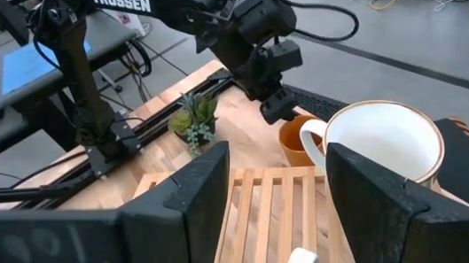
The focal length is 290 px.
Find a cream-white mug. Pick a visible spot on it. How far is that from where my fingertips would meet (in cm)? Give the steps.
Where the fingertips would meet: at (277, 155), depth ≈ 10.9 cm
Cream-white mug: at (381, 143), depth ≈ 24.0 cm
Forward = object depth - fingertip depth = 24.0 - 10.9 = 13.1 cm
Right of the fingertips ≈ 10.0 cm
Down from the fingertips ≈ 1.3 cm
Total distance = sqrt(forward^2 + right^2 + down^2) = sqrt(13.1^2 + 10.0^2 + 1.3^2) = 16.5 cm
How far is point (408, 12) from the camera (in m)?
2.365
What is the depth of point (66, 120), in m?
1.007
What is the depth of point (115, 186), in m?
0.676
